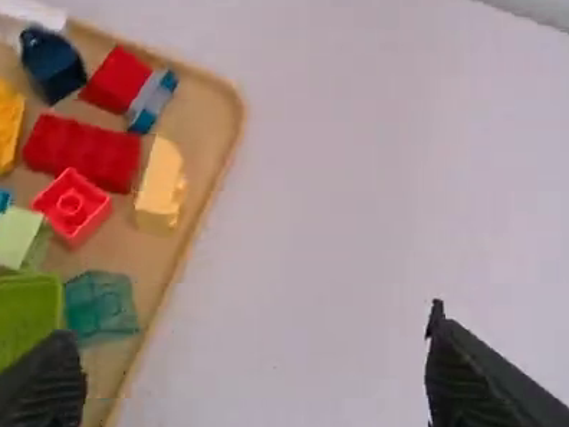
Versus the small red brick at <73, 207>, is the pale yellow block at <160, 186> further right or further left in the image?
A: right
B: left
A
Hey, can you tell me if the small red brick at <73, 207> is narrower than 0.08 meters?
A: No
B: Yes
B
